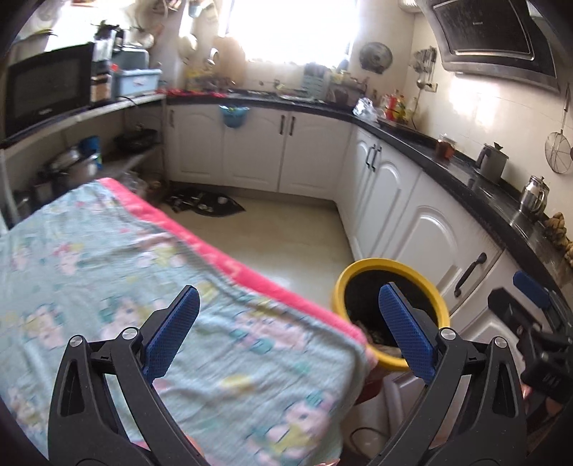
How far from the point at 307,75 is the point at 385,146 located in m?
1.157

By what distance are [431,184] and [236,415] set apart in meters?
0.688

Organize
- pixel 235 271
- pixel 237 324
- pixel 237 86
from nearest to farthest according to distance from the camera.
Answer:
pixel 237 324 → pixel 235 271 → pixel 237 86

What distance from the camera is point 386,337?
0.506 m

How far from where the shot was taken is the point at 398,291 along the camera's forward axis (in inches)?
3.76

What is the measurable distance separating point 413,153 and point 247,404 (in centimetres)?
74.6

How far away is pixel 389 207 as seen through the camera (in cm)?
79.9

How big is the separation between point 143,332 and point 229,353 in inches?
7.66

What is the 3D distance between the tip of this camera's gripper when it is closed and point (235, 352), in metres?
0.162

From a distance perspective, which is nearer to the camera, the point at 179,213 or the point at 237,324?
the point at 237,324

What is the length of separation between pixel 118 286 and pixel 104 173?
980mm

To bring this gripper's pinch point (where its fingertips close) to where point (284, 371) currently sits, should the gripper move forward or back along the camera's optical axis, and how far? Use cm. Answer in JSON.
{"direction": "forward", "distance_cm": 8.8}

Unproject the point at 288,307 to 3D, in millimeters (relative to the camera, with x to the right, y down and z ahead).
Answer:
(3, 108, 290)

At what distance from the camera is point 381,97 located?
1509mm

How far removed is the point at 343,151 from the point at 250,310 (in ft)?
4.374

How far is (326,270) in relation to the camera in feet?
3.837

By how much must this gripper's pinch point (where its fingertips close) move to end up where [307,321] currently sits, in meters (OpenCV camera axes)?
(0.029, 0.089, 0.147)

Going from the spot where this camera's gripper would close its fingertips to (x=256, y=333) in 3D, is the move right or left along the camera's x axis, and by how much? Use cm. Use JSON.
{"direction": "left", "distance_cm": 3.7}

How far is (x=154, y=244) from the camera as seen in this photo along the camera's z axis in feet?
1.112

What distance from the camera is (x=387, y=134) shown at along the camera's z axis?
775mm

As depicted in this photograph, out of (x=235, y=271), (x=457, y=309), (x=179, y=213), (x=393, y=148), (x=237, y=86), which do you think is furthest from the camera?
(x=237, y=86)

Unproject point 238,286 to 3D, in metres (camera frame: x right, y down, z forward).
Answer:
(-0.070, 0.085, 0.308)

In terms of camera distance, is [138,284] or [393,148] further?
[393,148]

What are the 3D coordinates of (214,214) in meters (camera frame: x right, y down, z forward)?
(-0.473, -0.088, 1.409)

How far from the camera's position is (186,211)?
54.65 inches

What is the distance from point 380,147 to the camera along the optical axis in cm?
90.4

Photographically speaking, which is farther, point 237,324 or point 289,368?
point 237,324
